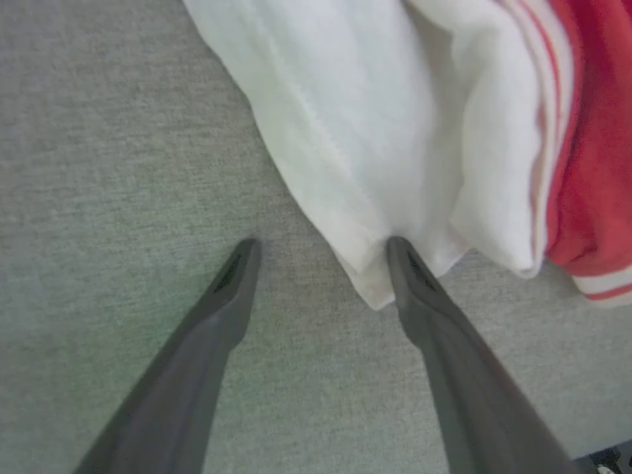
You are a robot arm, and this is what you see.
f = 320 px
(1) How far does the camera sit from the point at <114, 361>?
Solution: The depth is 0.096 meters.
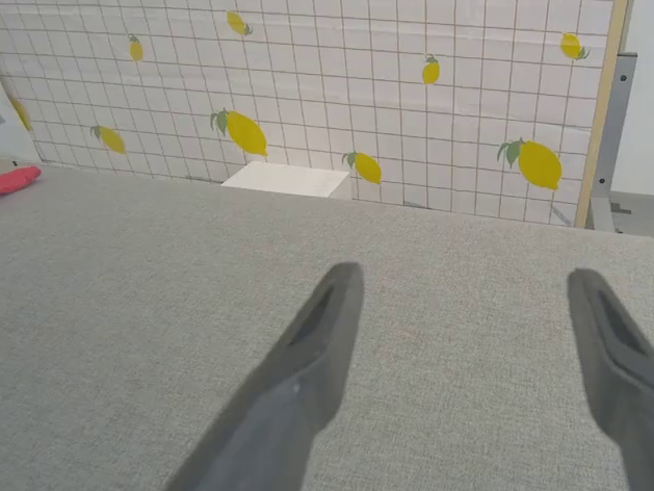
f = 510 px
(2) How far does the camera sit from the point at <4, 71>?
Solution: The depth is 1.284 meters.
